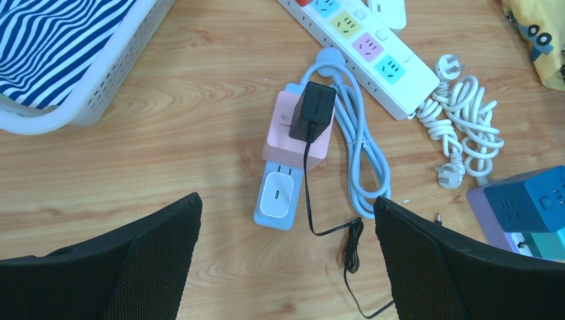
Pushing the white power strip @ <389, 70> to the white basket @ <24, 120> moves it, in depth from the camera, closer
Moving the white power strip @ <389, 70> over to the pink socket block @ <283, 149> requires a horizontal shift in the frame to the left.
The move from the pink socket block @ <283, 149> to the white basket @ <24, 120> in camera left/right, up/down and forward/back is 19.9 centimeters left, 2.0 centimeters up and 5.3 centimeters back.
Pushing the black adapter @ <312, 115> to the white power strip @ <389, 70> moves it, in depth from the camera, farther
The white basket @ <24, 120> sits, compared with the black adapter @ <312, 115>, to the left in the photo.
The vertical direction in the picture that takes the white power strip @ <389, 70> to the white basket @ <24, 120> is down.
